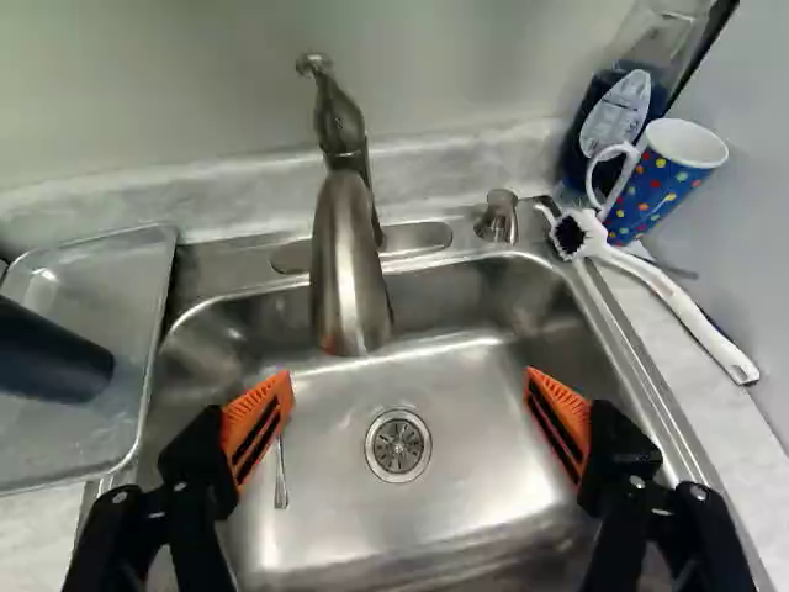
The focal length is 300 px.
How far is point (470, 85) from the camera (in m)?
0.370
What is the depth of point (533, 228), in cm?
45.2
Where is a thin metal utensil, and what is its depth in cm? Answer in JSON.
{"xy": [281, 479], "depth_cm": 47.9}
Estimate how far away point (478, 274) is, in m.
0.456
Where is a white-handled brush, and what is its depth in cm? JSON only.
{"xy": [673, 296], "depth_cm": 37.2}
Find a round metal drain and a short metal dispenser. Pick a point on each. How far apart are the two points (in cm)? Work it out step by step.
Round metal drain: at (398, 445), depth ≈ 50.8 cm
Short metal dispenser: at (501, 220), depth ≈ 41.7 cm
Gap in the image plane ≈ 39.0 cm
Depth gap = 50.8 - 41.7 = 9.1 cm
Straight-line distance = √(gap in the image plane² + depth gap²) = √(39.0² + 9.1²) = 40.0 cm
